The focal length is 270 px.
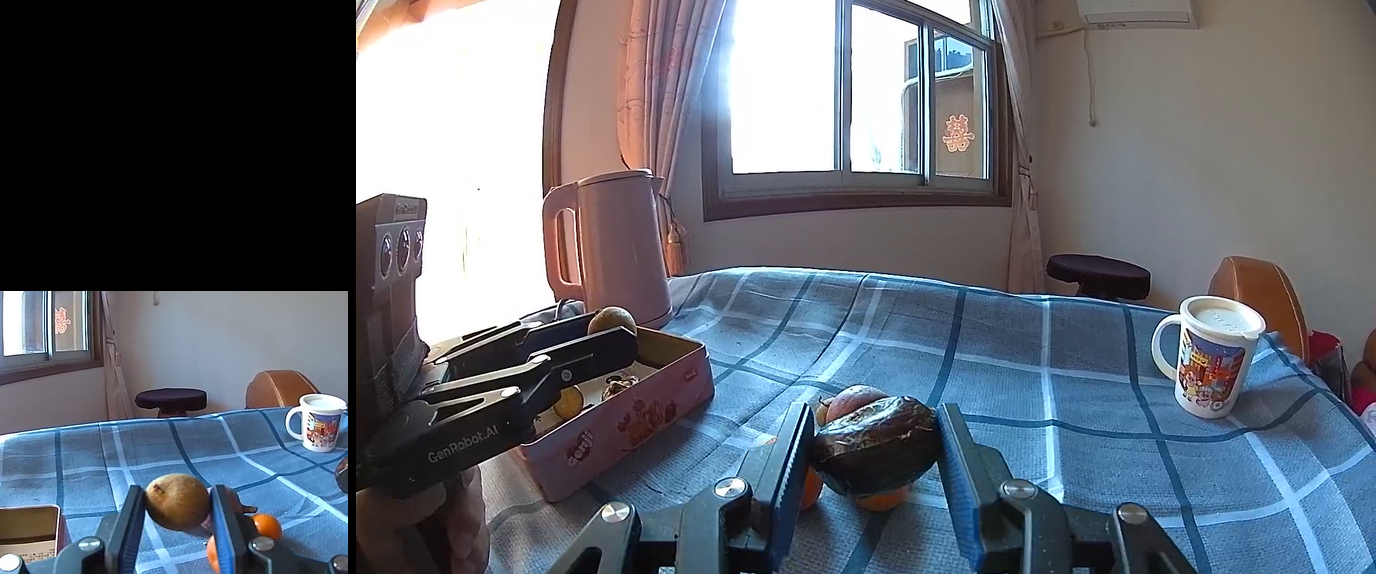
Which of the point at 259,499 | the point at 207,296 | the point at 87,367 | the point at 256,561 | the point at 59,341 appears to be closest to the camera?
the point at 256,561

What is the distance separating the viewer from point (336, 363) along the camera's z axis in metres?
2.244

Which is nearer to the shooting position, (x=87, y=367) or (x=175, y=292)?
(x=87, y=367)

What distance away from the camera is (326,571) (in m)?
0.065

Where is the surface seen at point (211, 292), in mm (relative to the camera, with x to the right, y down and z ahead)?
(356, -1320, 2299)

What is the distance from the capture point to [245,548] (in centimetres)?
7.5

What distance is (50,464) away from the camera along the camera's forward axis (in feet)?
1.287

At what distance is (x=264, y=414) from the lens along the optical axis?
0.554m

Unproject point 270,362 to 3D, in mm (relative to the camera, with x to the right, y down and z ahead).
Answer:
(915, -655, 2389)

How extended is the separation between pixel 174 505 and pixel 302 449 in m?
0.470

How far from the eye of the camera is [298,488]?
13.44 inches

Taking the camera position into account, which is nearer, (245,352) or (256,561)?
(256,561)

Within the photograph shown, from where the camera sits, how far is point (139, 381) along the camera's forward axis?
2.654m

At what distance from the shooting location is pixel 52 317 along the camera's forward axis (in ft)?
5.418

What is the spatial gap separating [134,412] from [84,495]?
2328mm

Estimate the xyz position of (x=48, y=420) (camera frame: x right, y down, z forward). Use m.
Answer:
(-0.826, -0.076, 1.642)

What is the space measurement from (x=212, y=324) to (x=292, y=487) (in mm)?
2328

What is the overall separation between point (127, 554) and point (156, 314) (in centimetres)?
265.3

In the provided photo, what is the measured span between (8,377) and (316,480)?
1467 millimetres

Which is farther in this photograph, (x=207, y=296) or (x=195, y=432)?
(x=207, y=296)

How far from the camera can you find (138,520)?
0.329 ft

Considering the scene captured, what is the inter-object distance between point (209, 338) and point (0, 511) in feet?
8.093

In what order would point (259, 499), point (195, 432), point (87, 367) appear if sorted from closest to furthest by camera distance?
point (259, 499) → point (195, 432) → point (87, 367)
